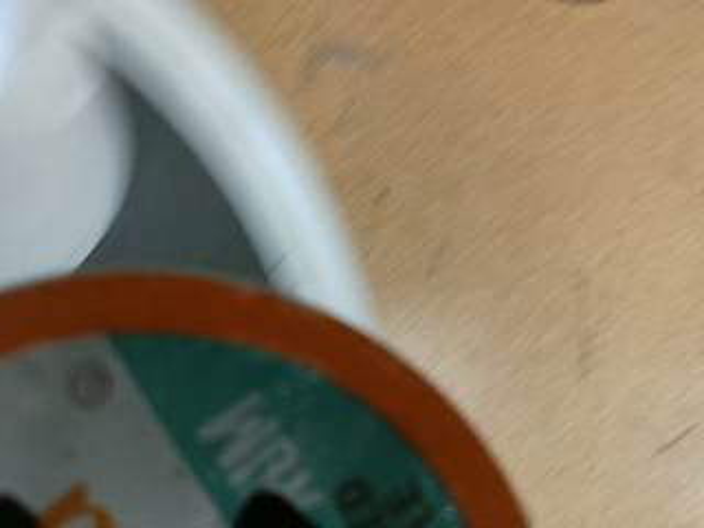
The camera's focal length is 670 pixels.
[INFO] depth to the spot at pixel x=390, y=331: 35.2cm
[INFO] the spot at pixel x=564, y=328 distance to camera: 36.8cm
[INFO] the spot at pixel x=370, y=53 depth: 37.4cm
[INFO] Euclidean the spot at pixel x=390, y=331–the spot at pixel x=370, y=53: 15.3cm
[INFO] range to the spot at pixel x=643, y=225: 38.5cm
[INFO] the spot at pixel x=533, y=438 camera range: 35.5cm
